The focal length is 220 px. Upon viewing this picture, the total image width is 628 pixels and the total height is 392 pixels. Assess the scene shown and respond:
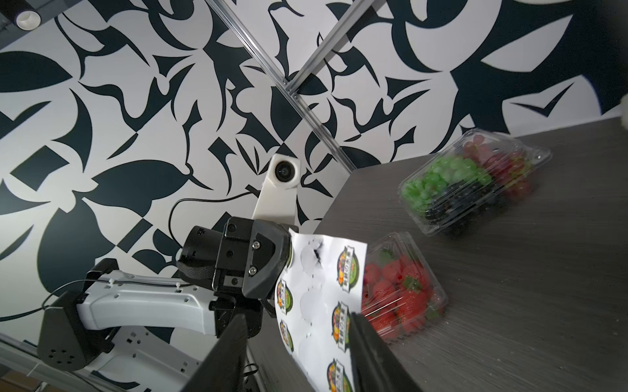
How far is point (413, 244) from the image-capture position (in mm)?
397

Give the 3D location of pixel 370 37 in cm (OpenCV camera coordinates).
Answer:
(16.6, -36.6, 53.4)

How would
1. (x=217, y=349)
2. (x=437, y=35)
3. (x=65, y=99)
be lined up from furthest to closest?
(x=65, y=99) → (x=437, y=35) → (x=217, y=349)

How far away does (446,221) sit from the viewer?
15.05 inches

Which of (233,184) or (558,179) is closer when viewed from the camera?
(558,179)

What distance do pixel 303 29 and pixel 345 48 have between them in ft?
0.439

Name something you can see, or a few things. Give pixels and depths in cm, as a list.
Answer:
- white sticker sheet (316, 305): 11.5 cm
- round labels (346, 265): 10.1 cm

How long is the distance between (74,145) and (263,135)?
0.520 meters

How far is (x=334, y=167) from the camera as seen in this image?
949 millimetres

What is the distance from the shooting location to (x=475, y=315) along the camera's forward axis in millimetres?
319

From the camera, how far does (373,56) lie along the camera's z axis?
0.564 metres

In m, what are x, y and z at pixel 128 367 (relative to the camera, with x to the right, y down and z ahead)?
(-0.272, 0.246, 0.342)

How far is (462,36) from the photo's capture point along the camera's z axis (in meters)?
0.428

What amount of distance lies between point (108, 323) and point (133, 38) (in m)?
0.720

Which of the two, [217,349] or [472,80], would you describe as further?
[472,80]

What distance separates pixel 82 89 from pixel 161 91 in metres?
0.181

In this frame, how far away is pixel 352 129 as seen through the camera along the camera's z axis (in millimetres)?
808

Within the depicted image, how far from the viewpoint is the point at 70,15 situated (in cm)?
57.4
